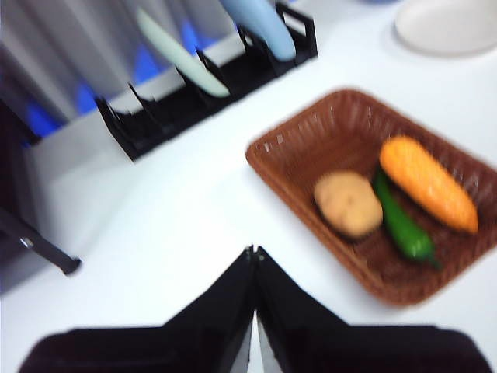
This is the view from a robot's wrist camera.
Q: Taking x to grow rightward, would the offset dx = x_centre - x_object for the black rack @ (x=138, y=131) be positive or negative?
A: positive
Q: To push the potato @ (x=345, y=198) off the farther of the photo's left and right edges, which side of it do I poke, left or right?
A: right
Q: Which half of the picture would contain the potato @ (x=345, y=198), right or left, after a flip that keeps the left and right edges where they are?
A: right
